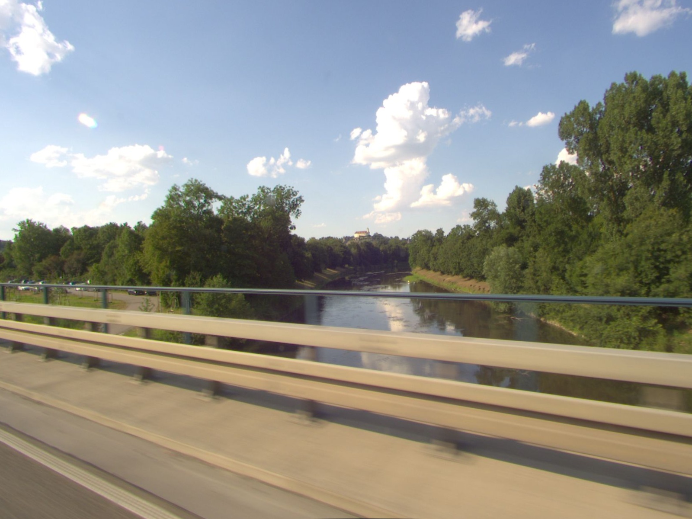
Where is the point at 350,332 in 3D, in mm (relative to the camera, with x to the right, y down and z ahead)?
(40, 585, 3527)

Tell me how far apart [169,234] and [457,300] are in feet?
230

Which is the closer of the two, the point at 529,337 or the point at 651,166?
the point at 529,337

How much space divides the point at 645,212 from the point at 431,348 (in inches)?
1296

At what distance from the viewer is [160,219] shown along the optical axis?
228 feet

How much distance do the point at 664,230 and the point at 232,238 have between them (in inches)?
2457

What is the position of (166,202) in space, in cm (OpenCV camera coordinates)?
(-3011, -924, 7300)

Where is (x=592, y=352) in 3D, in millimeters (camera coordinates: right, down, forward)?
(27142, 9894, 45378)

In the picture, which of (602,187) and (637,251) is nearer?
(637,251)

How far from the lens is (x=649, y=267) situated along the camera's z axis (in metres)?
44.6

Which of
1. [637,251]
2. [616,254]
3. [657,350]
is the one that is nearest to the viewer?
[657,350]

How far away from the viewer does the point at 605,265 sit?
55223 mm

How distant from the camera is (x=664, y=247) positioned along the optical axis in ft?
145

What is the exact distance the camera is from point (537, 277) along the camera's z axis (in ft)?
222

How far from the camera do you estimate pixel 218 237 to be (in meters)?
73.3

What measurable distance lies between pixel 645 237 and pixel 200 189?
64.4 metres

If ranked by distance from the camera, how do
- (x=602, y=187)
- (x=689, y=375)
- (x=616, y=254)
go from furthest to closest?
1. (x=602, y=187)
2. (x=616, y=254)
3. (x=689, y=375)

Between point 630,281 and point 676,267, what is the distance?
17.2ft

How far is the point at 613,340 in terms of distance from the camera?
43.4 metres

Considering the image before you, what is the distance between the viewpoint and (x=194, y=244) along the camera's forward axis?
6903cm

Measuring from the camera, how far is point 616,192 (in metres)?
64.9

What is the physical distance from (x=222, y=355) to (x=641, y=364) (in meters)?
43.1

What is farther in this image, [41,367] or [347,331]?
[41,367]
